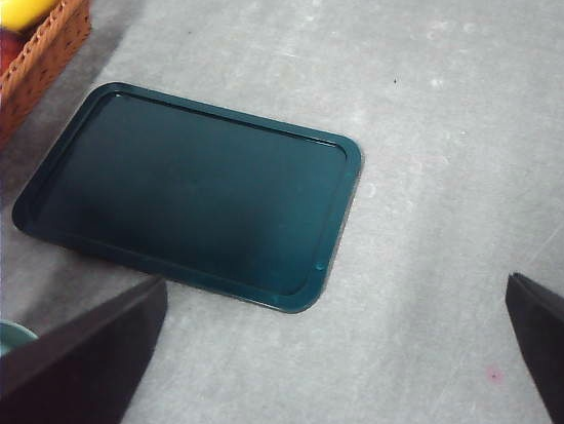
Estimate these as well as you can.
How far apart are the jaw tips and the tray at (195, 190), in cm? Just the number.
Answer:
30.3
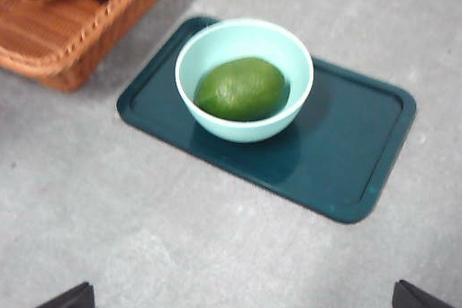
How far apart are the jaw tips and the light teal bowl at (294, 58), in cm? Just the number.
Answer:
29.8
